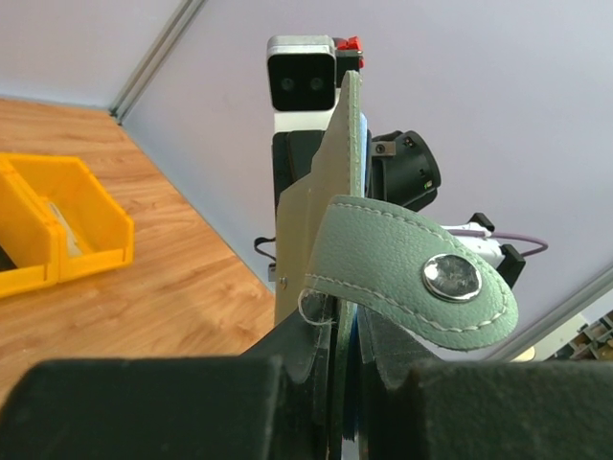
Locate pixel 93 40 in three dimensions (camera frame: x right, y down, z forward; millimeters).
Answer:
(-413, -369, 850)

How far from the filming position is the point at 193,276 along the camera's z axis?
2.569ft

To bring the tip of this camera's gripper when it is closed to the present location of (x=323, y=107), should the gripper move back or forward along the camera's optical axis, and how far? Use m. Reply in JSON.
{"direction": "forward", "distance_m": 0.126}

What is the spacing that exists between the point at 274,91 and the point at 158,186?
714mm

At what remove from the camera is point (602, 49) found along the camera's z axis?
0.690 meters

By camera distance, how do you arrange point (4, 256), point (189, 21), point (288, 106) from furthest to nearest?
point (189, 21), point (4, 256), point (288, 106)

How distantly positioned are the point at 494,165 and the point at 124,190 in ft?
2.365

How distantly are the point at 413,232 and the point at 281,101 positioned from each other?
0.203 meters

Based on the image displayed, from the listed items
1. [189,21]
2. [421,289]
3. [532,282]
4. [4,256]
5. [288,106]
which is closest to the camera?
[421,289]

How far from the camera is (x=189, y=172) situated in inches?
40.60

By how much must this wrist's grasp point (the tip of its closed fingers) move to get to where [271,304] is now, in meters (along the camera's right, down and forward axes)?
(-0.087, 0.137, 0.740)

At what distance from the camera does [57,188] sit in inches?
26.32

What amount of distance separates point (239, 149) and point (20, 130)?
402mm

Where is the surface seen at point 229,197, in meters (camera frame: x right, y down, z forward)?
(-0.180, -0.076, 1.008)

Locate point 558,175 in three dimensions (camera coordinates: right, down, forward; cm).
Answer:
(48.6, -10.5, 74.9)

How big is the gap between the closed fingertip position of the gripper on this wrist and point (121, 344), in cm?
52.3

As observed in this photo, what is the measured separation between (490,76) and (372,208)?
0.803 meters

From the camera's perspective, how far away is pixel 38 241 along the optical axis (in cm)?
53.9

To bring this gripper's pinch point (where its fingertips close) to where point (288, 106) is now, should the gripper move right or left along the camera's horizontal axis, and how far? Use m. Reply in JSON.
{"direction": "left", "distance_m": 0.026}

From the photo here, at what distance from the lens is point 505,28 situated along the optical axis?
29.17 inches

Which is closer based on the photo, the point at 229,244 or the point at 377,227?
the point at 377,227

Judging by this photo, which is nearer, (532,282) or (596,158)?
(596,158)

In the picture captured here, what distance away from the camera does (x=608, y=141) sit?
0.710 metres

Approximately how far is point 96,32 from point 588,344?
630.7 cm

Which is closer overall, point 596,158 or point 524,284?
point 596,158

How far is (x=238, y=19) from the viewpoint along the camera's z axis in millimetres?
921

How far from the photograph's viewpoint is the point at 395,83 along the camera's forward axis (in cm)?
83.0
